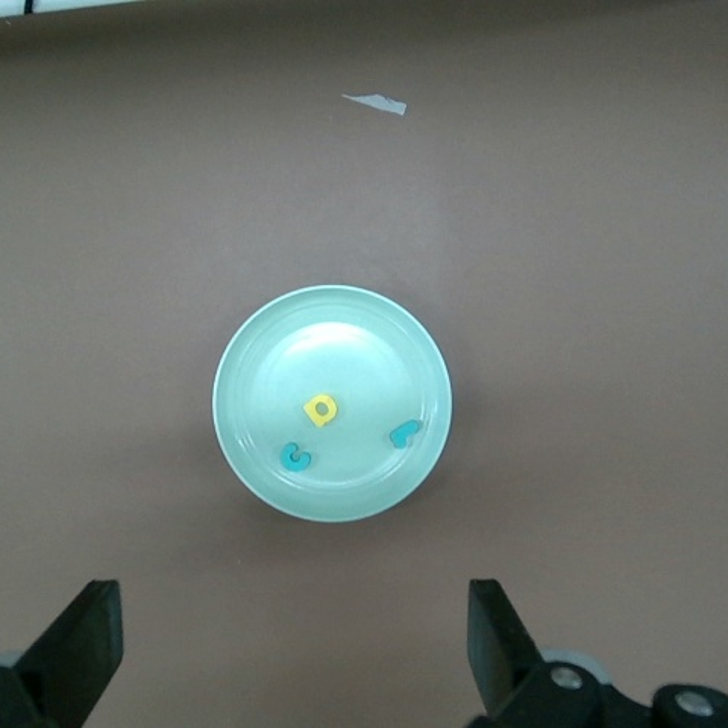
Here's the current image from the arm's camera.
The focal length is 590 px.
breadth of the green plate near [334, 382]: 7.8 in
